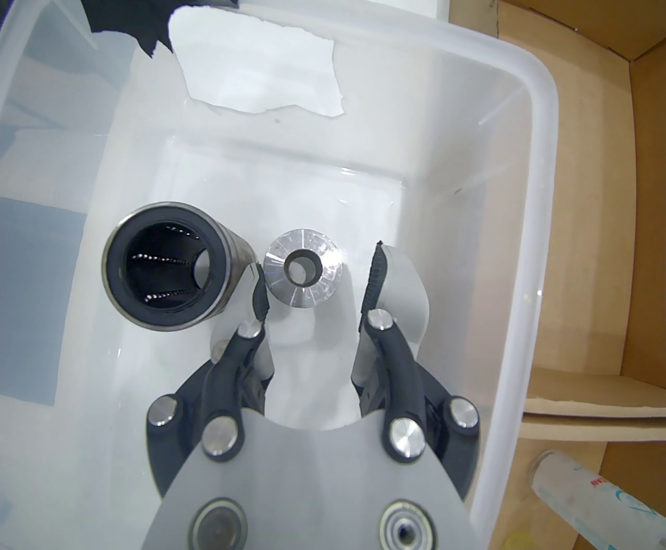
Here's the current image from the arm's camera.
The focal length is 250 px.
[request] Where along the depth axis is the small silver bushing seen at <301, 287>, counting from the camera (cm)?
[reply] 11.9 cm
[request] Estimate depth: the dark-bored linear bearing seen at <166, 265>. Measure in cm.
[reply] 12.5 cm
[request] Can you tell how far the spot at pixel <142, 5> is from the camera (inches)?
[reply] 3.1 in
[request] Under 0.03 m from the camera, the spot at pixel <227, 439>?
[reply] No
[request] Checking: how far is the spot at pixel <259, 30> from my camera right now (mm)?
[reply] 86 mm
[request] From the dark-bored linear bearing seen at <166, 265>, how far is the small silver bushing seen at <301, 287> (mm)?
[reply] 70 mm
